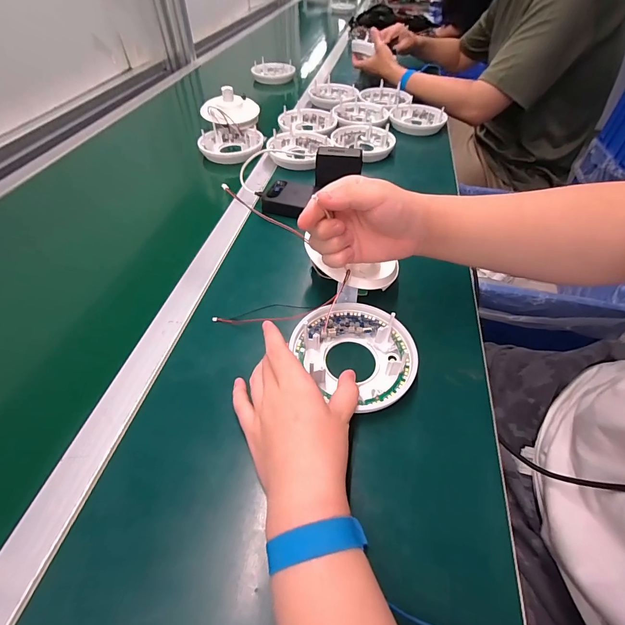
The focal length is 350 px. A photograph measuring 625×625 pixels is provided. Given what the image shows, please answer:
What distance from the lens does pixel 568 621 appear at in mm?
327

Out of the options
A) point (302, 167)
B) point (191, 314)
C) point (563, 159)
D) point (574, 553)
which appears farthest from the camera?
point (563, 159)

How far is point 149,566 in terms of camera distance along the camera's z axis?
0.26 m

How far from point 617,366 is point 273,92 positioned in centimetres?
105.3

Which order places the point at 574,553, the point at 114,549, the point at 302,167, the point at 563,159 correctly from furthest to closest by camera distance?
the point at 563,159 > the point at 302,167 > the point at 574,553 > the point at 114,549

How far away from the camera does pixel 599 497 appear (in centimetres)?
31.3

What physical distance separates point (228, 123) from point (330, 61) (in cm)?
84.7

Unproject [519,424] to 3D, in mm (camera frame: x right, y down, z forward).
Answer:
(274, 148, 457)

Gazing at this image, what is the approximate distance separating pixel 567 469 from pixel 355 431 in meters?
0.23

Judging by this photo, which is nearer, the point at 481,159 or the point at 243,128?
the point at 243,128

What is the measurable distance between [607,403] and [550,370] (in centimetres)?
12.8

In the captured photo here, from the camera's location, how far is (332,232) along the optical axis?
33.3 cm

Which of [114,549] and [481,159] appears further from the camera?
[481,159]

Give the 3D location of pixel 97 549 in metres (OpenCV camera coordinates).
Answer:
(-0.165, 0.181, 0.264)

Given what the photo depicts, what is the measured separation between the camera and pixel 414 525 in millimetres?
286

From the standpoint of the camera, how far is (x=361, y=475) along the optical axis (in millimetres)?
304

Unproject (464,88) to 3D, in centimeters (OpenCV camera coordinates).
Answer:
(35.2, -51.7, 79.8)

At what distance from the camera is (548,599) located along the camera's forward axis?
34.1cm

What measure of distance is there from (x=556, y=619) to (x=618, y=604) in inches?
4.89

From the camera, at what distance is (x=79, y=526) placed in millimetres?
271

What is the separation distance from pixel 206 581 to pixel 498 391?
0.42 metres

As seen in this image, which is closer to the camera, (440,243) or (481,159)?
(440,243)

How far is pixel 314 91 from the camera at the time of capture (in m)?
0.90
